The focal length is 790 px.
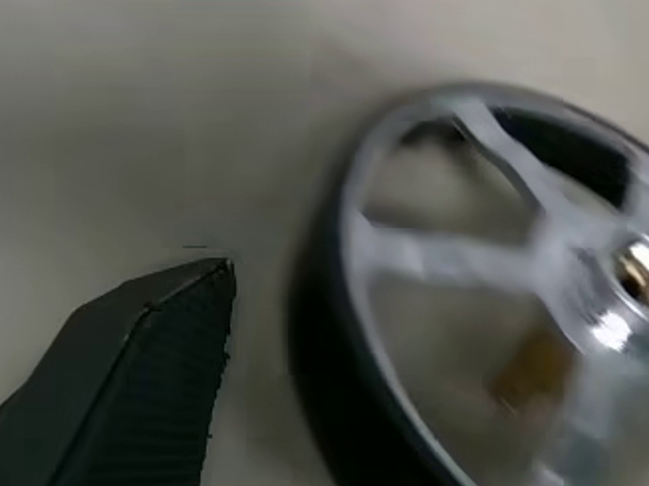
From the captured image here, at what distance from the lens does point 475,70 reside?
0.451 ft

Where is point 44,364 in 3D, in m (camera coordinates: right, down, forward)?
(-0.024, 0.011, 0.073)

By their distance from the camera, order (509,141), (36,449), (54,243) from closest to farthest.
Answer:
(36,449)
(54,243)
(509,141)

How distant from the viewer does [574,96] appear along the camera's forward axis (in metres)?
0.147

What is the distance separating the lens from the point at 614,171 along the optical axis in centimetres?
13.4

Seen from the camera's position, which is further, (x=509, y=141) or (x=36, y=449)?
(x=509, y=141)

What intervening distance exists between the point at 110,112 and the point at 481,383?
0.216 ft

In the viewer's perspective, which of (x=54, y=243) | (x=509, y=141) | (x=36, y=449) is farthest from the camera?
(x=509, y=141)

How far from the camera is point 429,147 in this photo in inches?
5.06

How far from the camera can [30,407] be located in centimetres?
6.8

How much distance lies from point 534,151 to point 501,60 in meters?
0.020

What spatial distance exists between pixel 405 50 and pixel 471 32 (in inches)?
0.65

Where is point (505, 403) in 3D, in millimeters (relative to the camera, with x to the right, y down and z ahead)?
(27, 24, 116)

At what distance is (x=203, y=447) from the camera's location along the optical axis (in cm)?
9.1

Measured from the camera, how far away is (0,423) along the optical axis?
67 mm

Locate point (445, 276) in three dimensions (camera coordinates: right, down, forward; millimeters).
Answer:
(18, 5, 112)

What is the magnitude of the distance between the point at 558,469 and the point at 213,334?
0.045 m

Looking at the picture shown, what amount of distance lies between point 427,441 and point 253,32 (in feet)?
0.230

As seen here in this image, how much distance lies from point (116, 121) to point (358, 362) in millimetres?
48

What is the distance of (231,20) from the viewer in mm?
122

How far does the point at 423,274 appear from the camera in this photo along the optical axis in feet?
0.363

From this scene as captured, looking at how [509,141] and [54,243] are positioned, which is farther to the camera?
[509,141]
